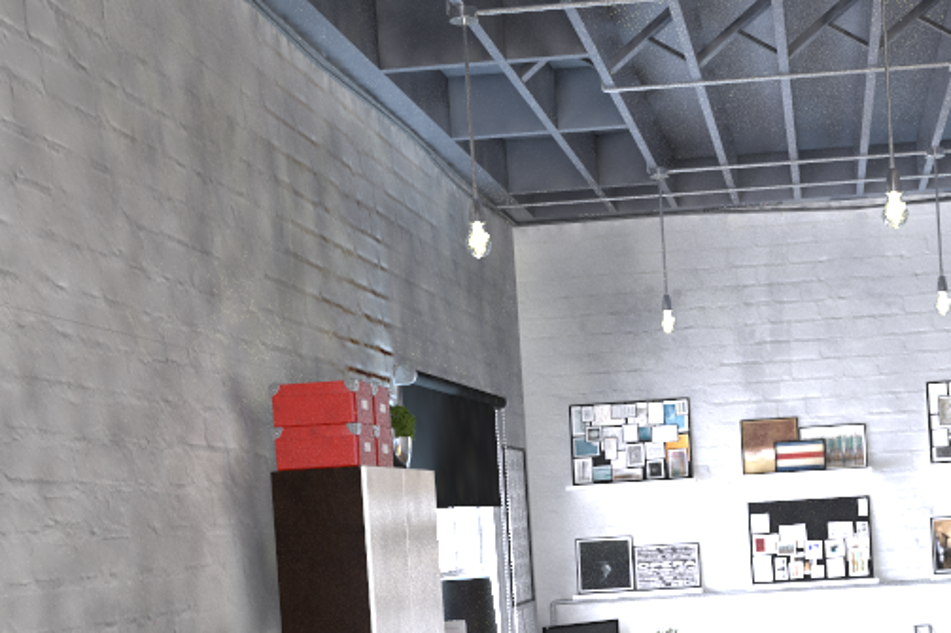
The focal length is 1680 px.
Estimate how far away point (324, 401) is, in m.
5.06
